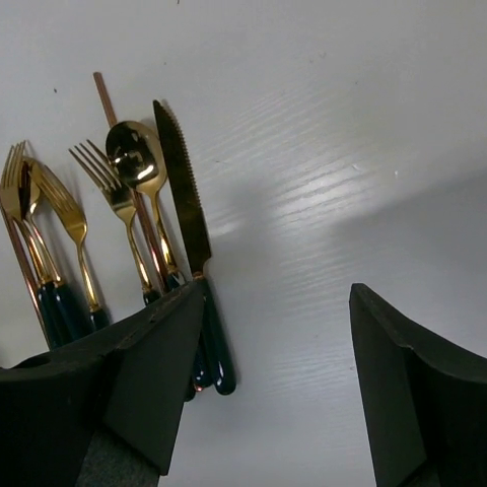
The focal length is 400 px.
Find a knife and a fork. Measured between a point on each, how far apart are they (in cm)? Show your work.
Knife: pixel (174, 146), depth: about 25.0 cm
Fork: pixel (65, 207), depth: about 28.9 cm
Gap across the image: about 9.8 cm
Depth gap = 28.9 - 25.0 = 3.9 cm
Total distance = sqrt(gap across the image^2 + depth gap^2) = sqrt(9.8^2 + 3.9^2) = 10.5 cm
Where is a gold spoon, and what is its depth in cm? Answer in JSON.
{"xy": [133, 147], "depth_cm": 24.6}
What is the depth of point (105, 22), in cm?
25.4
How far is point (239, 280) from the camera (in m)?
0.256
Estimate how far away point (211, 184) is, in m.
0.249
